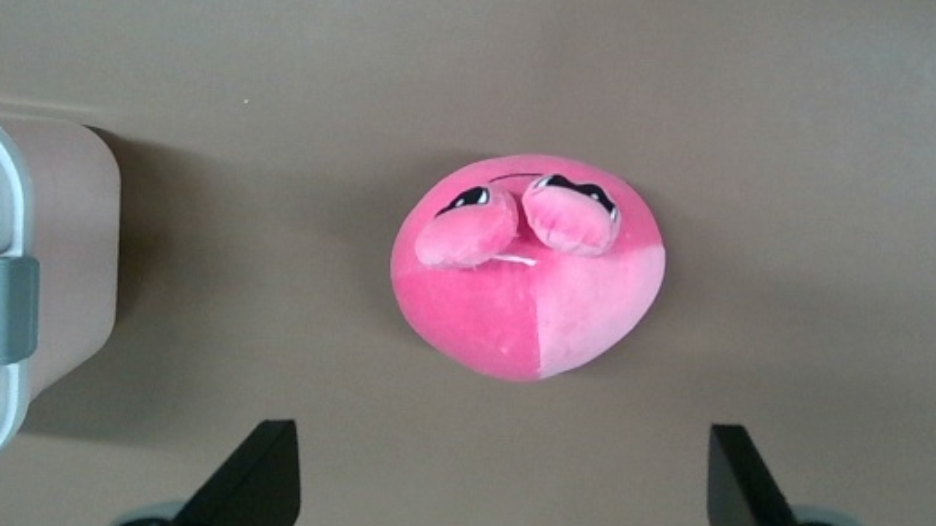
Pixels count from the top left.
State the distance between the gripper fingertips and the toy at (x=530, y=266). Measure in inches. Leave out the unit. 9.8
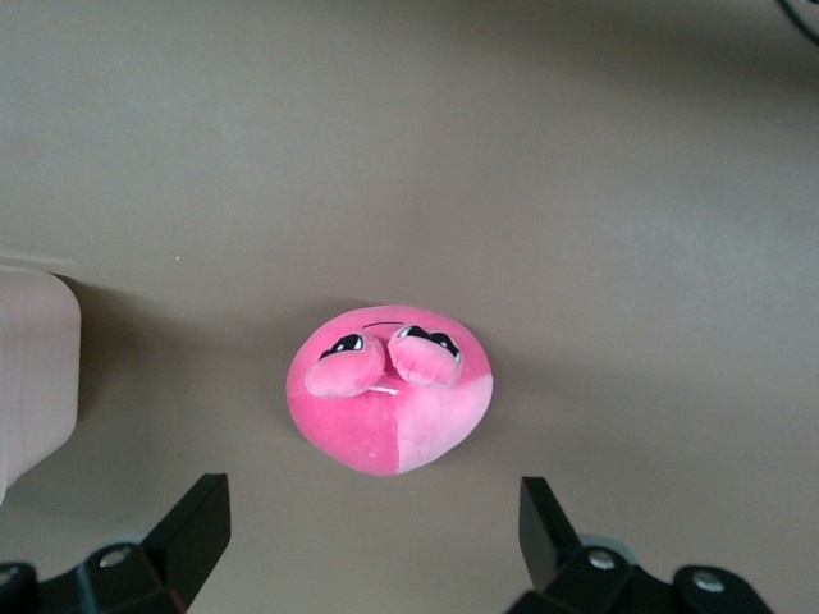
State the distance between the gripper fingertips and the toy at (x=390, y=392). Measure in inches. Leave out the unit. 8.5
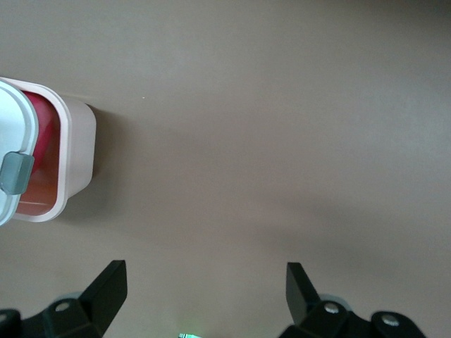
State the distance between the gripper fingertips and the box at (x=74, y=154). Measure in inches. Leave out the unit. 16.3
